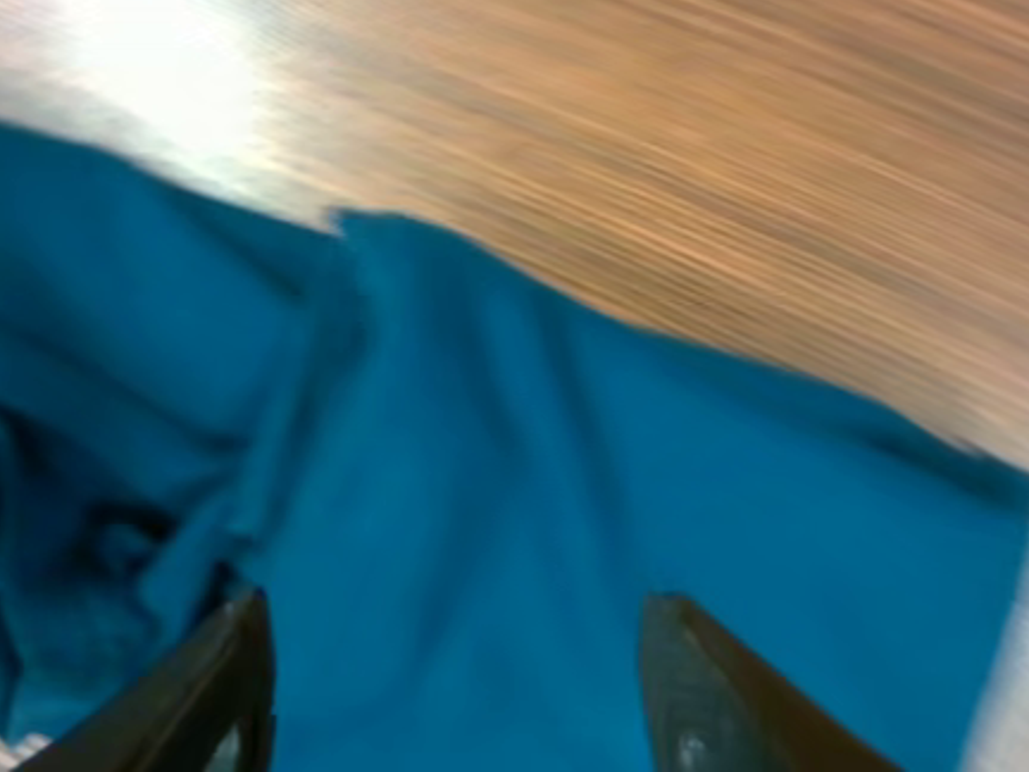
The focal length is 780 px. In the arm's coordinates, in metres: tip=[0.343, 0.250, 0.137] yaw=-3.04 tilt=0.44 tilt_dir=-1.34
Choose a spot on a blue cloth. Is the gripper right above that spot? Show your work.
Blue cloth: at (103, 399)
Going straight down, the gripper lands at: (502, 460)
Offset right in the image ≈ -0.122 m
Offset up in the image ≈ 0.017 m
Image right, in the arm's axes = (cos(yaw), sin(yaw)) = (cos(-3.04), sin(-3.04)) = (-0.995, -0.101)
Image up, in the arm's axes = (-sin(yaw), cos(yaw)) = (0.101, -0.995)
Move = offset right × image right + offset up × image up = -0.122 × (-0.995, -0.101) + 0.017 × (0.101, -0.995) = (0.123, -0.005) m
Goal = tip + move = (0.343, 0.250) + (0.123, -0.005) = (0.466, 0.245) m
Distance to move = √(0.123² + (-0.005)²) = 0.123 m
Lined up (within 0.02 m)? 0.123 ≥ 0.02, so no
